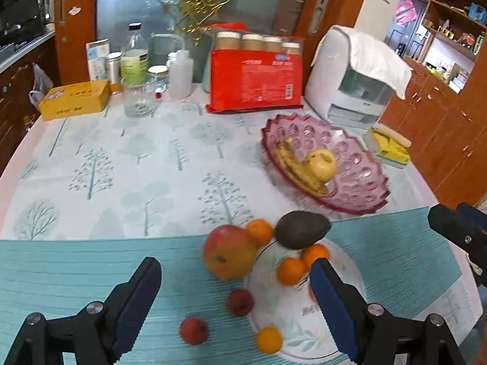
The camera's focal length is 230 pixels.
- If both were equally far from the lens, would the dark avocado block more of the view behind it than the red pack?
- no
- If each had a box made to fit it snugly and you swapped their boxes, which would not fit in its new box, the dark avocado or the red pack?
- the red pack
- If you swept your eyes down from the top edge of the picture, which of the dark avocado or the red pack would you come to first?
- the red pack
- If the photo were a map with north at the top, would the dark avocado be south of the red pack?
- yes
